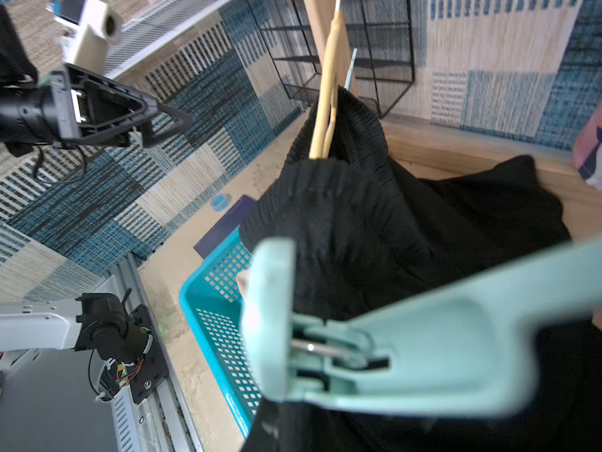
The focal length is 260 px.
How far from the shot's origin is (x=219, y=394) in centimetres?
42.3

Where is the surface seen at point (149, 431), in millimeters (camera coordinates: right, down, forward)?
(-256, 322, 425)

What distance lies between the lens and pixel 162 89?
638 millimetres

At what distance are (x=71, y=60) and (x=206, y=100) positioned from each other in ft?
1.621

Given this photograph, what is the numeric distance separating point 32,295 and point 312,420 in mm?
906

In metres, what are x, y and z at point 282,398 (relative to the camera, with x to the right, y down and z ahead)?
(-0.005, 0.043, 0.069)

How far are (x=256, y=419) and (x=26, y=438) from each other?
779 mm

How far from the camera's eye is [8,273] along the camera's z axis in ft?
1.920

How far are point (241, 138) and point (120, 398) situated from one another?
0.687 metres

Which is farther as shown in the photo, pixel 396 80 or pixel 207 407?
pixel 396 80

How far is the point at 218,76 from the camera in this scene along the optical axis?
0.712 metres

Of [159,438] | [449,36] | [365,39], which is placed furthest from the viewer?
[365,39]

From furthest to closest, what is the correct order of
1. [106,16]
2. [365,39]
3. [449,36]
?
[365,39] → [449,36] → [106,16]

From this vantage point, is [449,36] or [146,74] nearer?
[449,36]

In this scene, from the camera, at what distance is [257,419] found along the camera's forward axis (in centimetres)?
6.5

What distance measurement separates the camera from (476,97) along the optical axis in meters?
0.528

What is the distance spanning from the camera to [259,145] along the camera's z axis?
34.71 inches

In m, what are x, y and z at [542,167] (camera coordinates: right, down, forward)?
(0.362, -0.083, 0.400)

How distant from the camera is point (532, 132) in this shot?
0.501m

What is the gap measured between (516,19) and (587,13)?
0.080 m

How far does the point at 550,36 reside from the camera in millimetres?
400

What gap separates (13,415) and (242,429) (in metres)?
0.650

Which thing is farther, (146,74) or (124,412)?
(146,74)
